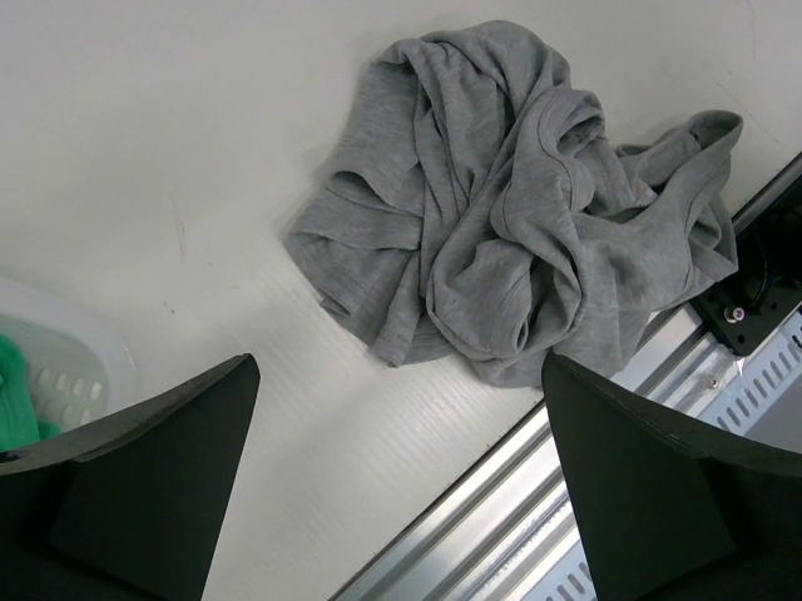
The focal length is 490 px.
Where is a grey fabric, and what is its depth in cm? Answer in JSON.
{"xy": [480, 226], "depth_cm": 29.1}
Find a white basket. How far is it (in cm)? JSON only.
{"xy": [82, 372], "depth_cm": 27.8}
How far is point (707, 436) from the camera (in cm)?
8.5
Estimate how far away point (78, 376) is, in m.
0.278
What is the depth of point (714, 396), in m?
0.370
